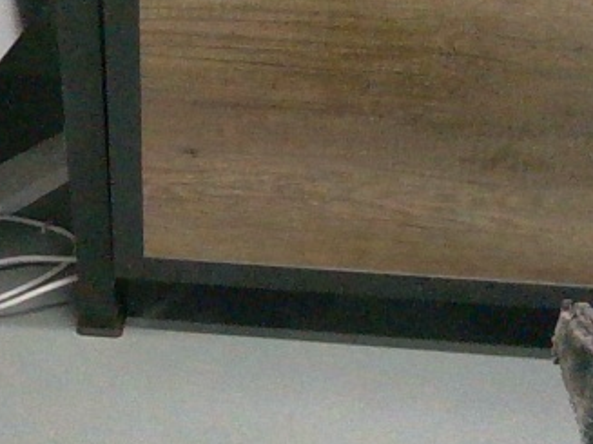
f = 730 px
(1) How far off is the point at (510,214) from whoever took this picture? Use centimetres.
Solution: The point at (510,214) sits about 68.2 centimetres away.
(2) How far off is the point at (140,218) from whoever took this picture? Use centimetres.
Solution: The point at (140,218) sits about 68.5 centimetres away.
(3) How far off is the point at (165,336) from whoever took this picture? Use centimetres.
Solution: The point at (165,336) sits about 77.6 centimetres away.
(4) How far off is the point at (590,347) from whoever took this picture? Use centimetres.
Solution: The point at (590,347) sits about 9.7 centimetres away.
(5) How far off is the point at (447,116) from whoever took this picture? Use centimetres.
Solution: The point at (447,116) sits about 61.7 centimetres away.
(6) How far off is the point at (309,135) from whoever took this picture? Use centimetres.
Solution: The point at (309,135) sits about 62.4 centimetres away.
